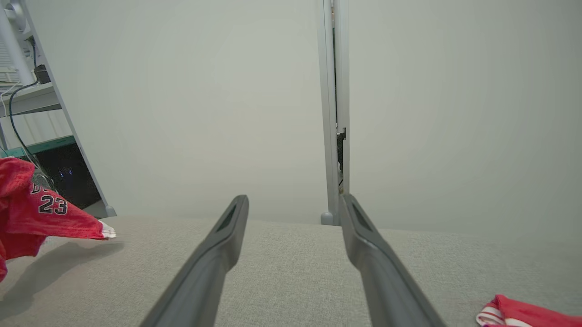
[request] Estimate the distance from the camera to pixel [175, 65]. In cm, please.
[reply] Its depth is about 65.5 centimeters.
[request] Report the depth value at pixel [450, 106]. In cm, please.
[reply] Somewhere near 52.0 centimeters.
[request] Between pixel [412, 199] and pixel [273, 260], which is further from where the shot was taken?
[reply] It's pixel [412, 199].
[request] What depth does the camera see pixel [125, 123] at? In cm, please.
[reply] I'd estimate 78.4 centimeters.
[request] Give me the depth of pixel [318, 231]. In cm, please.
[reply] I'd estimate 41.7 centimeters.
[request] Please determine how far apart pixel [412, 199] and pixel [450, 106] are. In cm, please.
[reply] Roughly 25.5 centimeters.
